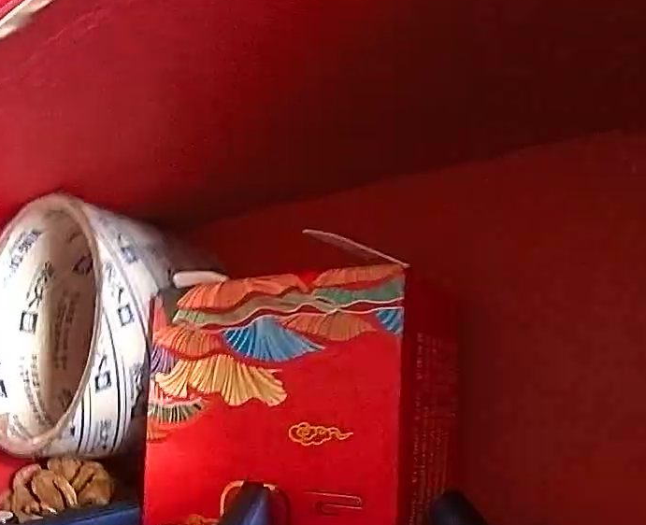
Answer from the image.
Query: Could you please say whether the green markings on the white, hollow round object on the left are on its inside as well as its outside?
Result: The markings are on both the inside and the outside, but they are blue rather than green.
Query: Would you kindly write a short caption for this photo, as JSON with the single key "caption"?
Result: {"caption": "A red box with colourful fan-shaped designs beside a white cylindrical object with blue markings, against a red background"}
Query: Give the depth of the smaller red carton at pixel (287, 416) relative to the camera. (Unit: inches)
Result: 6.0 in.
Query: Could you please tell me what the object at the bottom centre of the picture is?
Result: A decorated red box
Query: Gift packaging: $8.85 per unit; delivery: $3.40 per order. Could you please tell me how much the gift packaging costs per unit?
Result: $8.85 per unit
